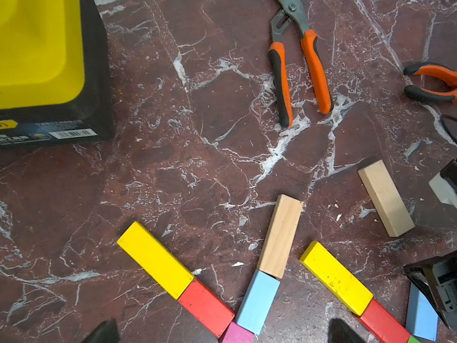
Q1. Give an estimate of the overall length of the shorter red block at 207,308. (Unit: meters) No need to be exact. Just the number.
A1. 0.06

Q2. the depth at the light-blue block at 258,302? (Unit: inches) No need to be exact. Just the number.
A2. 11

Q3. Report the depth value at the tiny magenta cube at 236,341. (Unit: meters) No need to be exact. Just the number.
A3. 0.28

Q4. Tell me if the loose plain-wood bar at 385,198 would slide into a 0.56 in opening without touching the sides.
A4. no

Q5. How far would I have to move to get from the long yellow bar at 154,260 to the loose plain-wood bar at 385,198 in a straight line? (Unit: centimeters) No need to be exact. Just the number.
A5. 30

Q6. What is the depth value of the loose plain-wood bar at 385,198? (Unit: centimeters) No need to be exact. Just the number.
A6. 32

